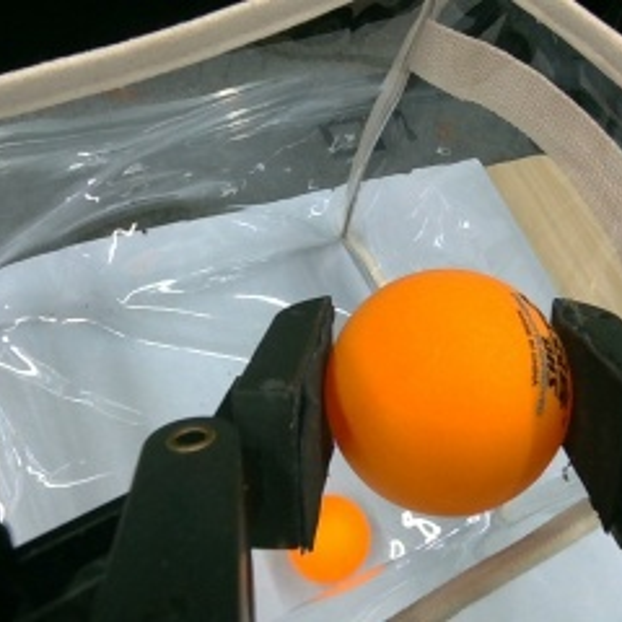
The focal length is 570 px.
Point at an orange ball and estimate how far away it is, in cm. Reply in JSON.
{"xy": [325, 563], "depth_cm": 25.6}
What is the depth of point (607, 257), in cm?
44.3
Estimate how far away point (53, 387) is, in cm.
29.1
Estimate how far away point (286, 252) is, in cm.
35.5
